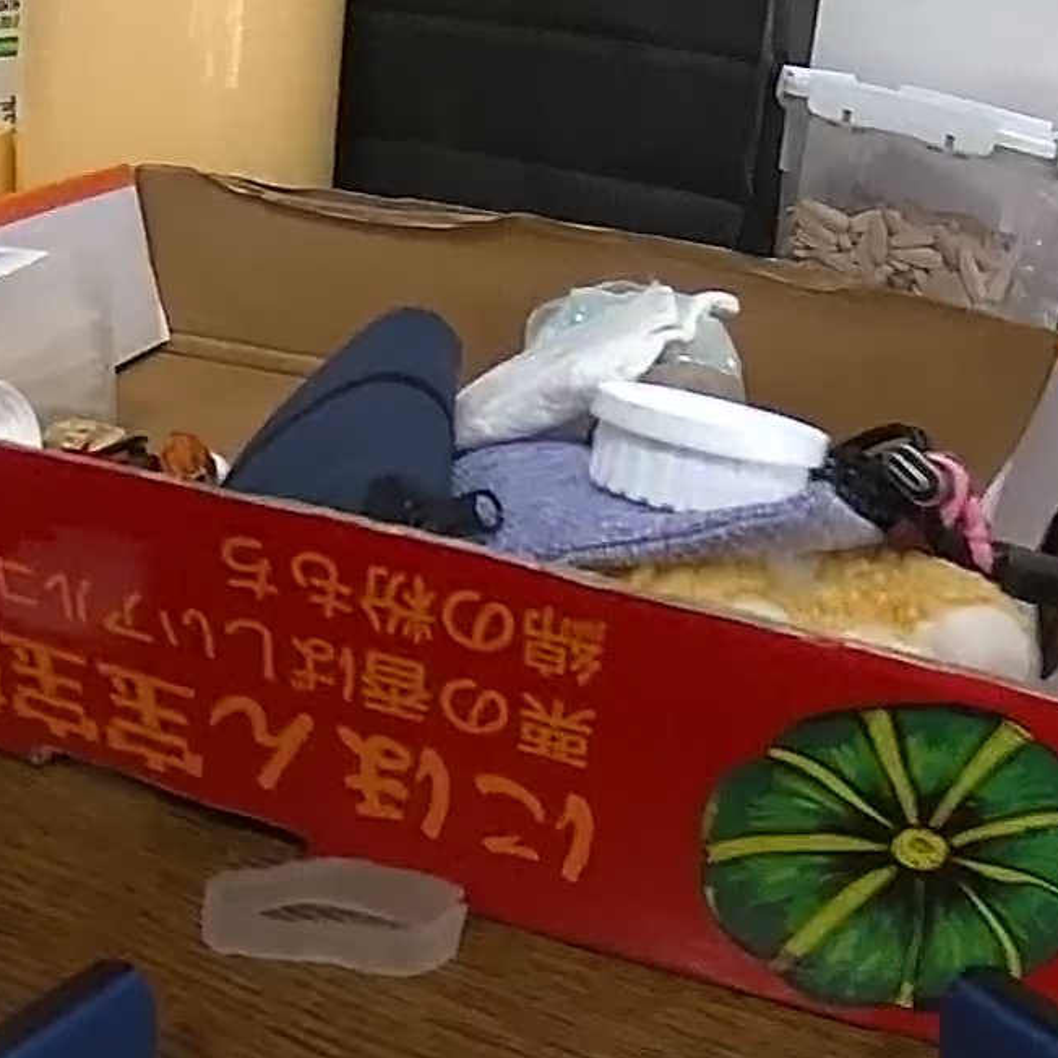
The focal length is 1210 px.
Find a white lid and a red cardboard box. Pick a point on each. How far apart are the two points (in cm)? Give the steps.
White lid: pixel (690, 422), depth ~ 19.6 cm
Red cardboard box: pixel (825, 825), depth ~ 17.1 cm
Offset in the image plane ~ 6.6 cm
Depth offset = 19.6 - 17.1 = 2.5 cm
Distance = sqrt(offset in the image plane**2 + depth offset**2) = sqrt(6.6**2 + 2.5**2) = 7.1 cm
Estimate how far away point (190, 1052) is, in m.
0.172
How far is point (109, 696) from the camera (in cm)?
20.1
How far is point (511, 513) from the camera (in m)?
0.214
